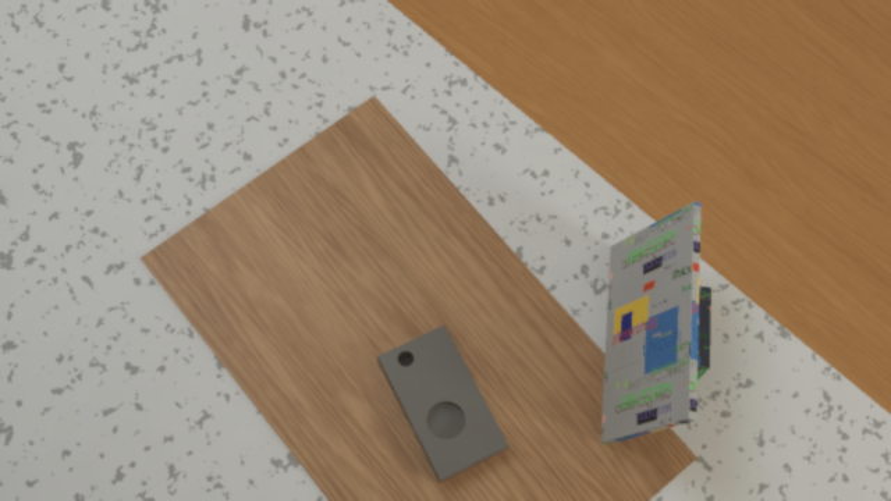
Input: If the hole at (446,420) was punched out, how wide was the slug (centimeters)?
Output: 3.0cm.
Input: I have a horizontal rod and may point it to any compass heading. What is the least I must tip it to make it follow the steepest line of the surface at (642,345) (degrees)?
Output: 67°.
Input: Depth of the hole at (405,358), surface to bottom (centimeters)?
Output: 1.3cm.
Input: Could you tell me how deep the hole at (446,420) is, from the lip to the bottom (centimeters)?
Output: 0.7cm.
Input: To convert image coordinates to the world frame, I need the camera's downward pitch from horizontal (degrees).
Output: 69°.
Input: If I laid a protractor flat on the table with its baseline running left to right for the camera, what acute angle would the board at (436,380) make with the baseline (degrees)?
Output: 63°.
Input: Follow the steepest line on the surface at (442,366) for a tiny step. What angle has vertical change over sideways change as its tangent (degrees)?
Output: 0°.
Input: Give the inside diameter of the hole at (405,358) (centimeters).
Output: 1.3cm.
